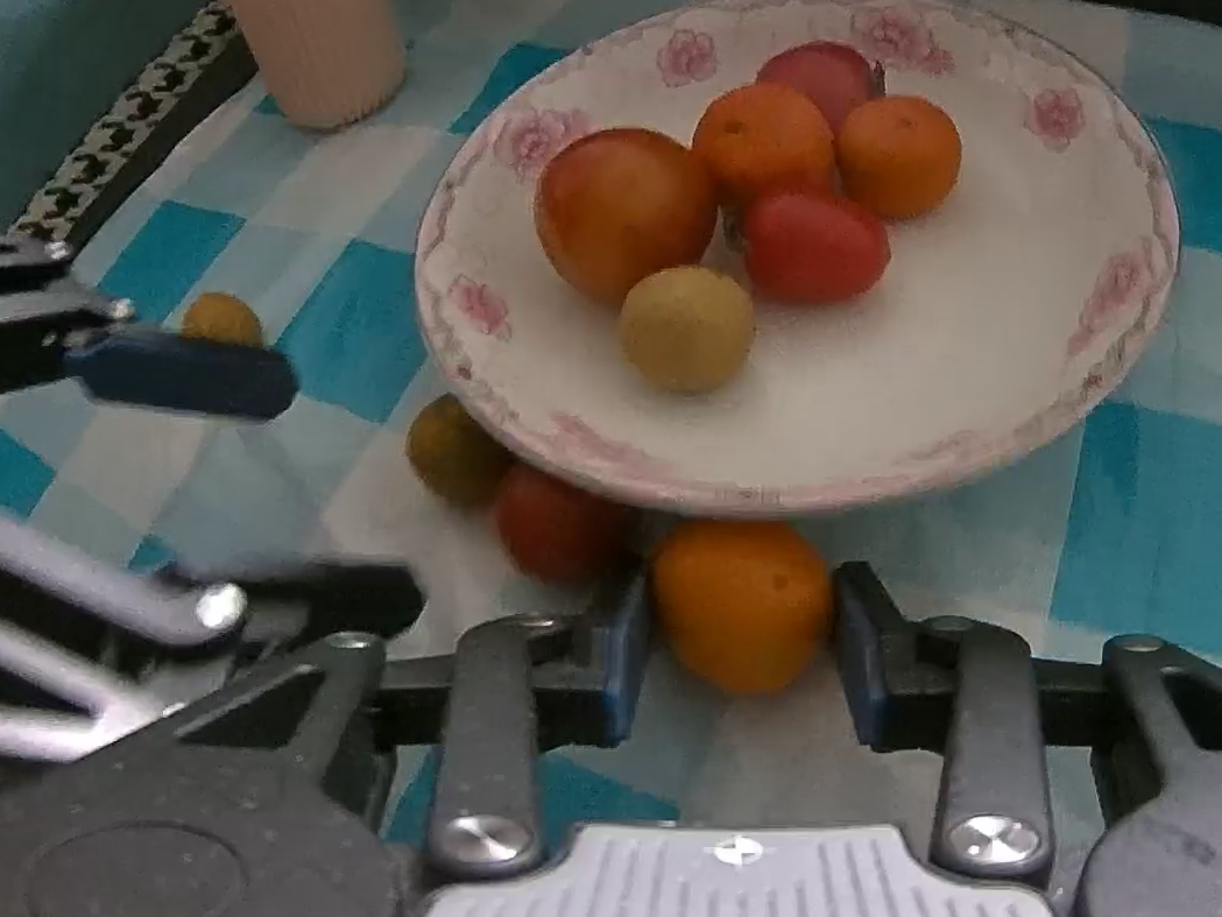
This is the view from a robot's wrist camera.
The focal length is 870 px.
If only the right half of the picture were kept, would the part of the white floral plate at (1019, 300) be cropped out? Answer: no
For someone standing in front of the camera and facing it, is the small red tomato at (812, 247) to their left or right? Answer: left
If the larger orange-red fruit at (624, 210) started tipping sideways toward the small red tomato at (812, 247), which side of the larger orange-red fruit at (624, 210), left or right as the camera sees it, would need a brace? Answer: right
